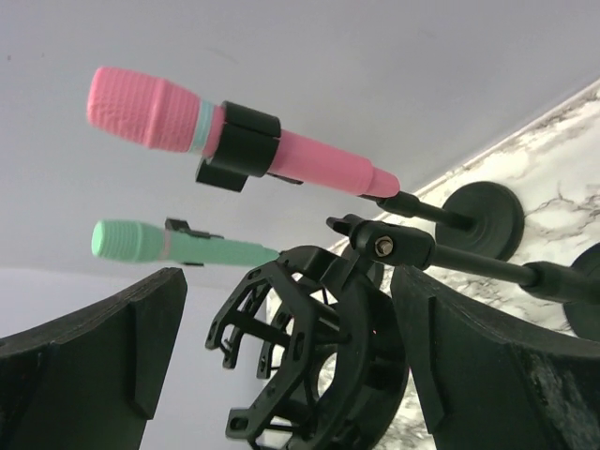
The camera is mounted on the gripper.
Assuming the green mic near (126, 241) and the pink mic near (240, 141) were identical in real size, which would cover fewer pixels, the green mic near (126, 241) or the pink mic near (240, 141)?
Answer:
the green mic
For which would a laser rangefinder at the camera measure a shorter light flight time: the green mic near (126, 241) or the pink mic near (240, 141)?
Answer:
the pink mic
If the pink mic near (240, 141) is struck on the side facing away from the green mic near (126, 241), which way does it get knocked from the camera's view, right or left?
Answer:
left
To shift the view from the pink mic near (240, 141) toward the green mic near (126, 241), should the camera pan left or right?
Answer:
left
